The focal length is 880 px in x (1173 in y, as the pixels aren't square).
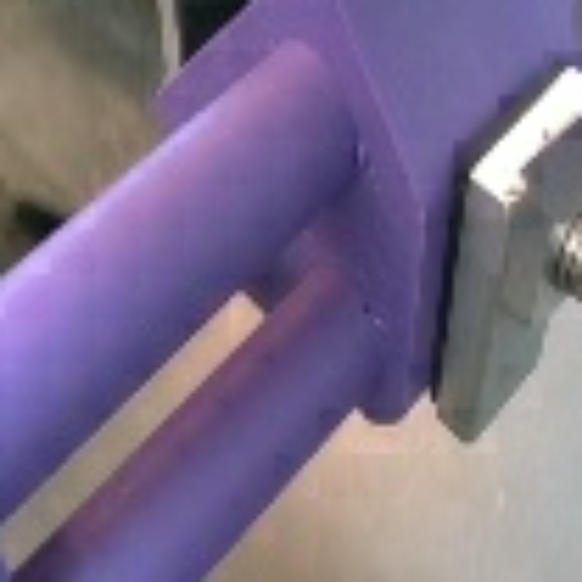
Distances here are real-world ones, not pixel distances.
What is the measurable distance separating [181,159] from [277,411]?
31 mm

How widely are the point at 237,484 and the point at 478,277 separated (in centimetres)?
3.8

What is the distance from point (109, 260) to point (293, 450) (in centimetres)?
3.8

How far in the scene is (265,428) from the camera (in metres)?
0.119

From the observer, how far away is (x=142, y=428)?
0.749 feet

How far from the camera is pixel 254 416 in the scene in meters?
0.119

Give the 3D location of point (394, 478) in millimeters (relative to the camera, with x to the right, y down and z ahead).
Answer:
(26, 36, 219)

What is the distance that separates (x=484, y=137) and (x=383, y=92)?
1.6 centimetres

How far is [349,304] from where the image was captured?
12.7 centimetres

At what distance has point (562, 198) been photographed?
10.8cm

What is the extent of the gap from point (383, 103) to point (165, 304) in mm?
33

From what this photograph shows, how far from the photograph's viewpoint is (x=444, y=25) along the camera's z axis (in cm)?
11.6

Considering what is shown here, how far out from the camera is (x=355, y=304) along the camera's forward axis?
0.127m

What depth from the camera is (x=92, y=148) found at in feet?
0.907

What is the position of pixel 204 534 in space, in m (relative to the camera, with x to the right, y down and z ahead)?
(-0.011, 0.024, 0.113)

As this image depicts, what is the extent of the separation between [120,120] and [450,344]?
0.182 metres

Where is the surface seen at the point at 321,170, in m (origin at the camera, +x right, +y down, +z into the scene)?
(0.004, -0.011, 0.112)

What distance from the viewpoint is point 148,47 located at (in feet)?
0.994
